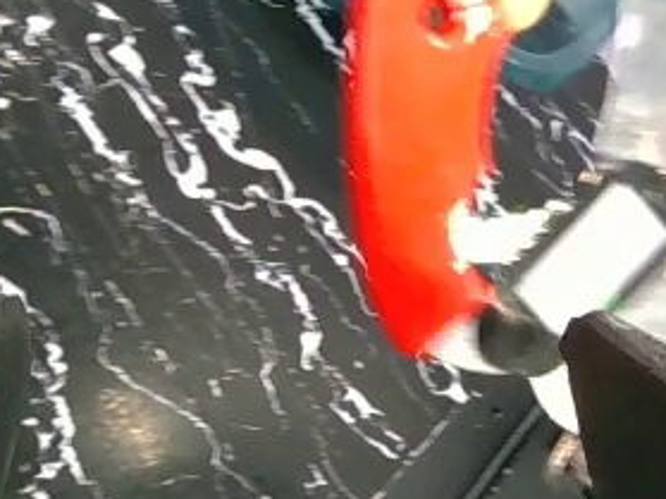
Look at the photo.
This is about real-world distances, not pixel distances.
- Estimate the distance that separates the spot at pixel (652, 132) and the spot at pixel (660, 32).
- My estimate is 1.9 cm.
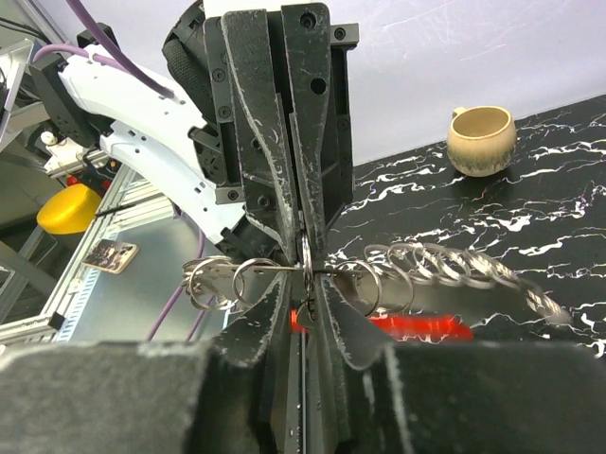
- Estimate the distance that separates the spot at pixel (398, 184) and the spot at pixel (51, 309).
- My estimate is 75.0 cm.
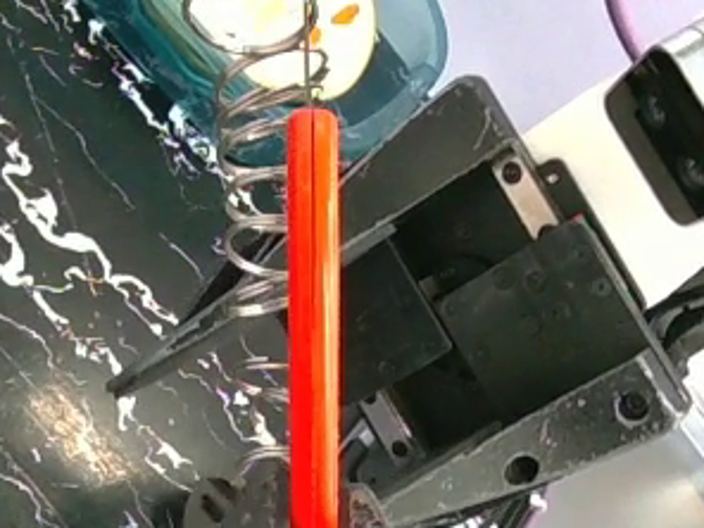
- Estimate the distance that separates the spot at pixel (174, 86) and the spot at pixel (407, 357).
- My estimate is 43.2 cm.
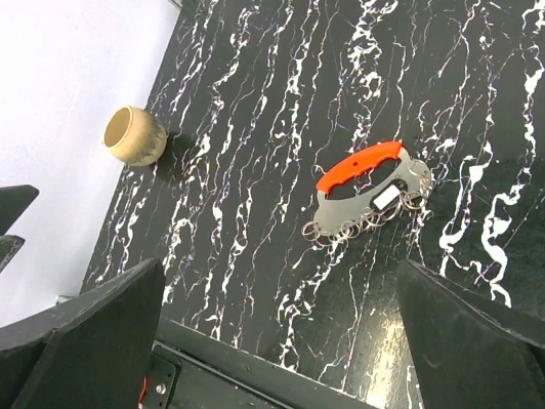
- Estimate the distance that separates the spot at pixel (468, 125) and the spot at pixel (403, 85).
- My estimate is 10.4 cm.
